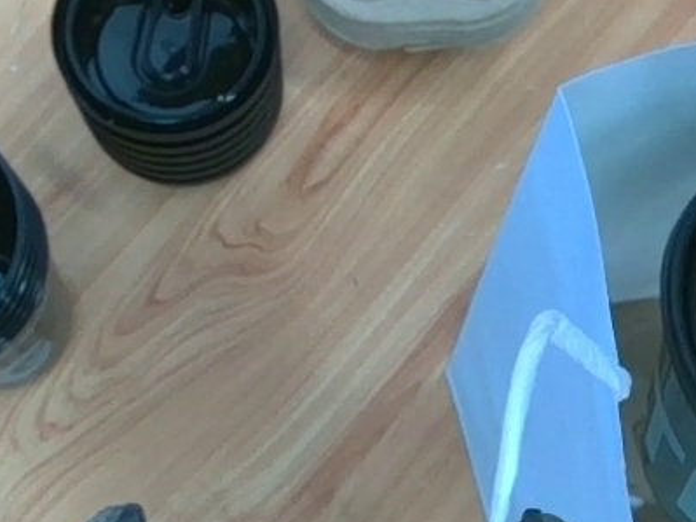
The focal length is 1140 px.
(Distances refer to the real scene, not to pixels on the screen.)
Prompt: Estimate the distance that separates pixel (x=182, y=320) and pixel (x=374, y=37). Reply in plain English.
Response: The distance separating pixel (x=182, y=320) and pixel (x=374, y=37) is roughly 0.147m.

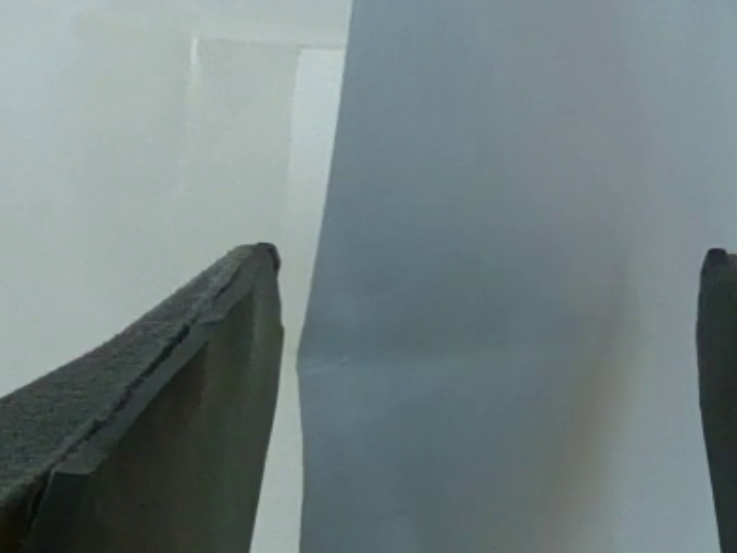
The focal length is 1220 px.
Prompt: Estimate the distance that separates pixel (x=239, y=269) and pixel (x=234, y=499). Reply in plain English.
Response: The distance separating pixel (x=239, y=269) and pixel (x=234, y=499) is roughly 0.024m.

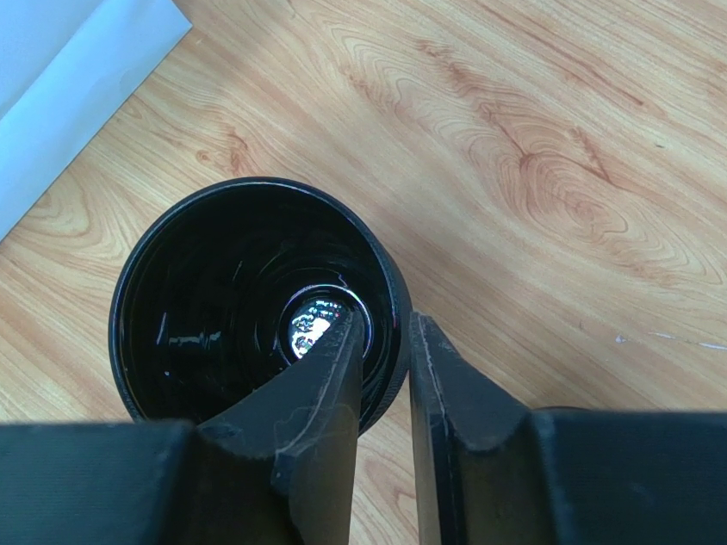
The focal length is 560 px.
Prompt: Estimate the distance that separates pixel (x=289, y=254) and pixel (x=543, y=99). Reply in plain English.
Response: The distance separating pixel (x=289, y=254) and pixel (x=543, y=99) is roughly 0.169m.

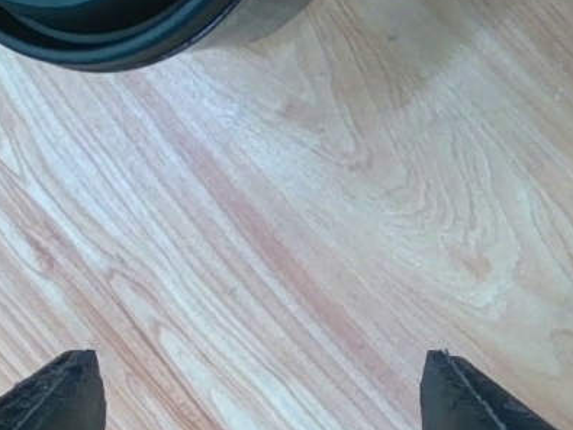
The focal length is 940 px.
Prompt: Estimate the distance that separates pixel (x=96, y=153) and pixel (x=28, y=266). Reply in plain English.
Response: The distance separating pixel (x=96, y=153) and pixel (x=28, y=266) is roughly 0.050m.

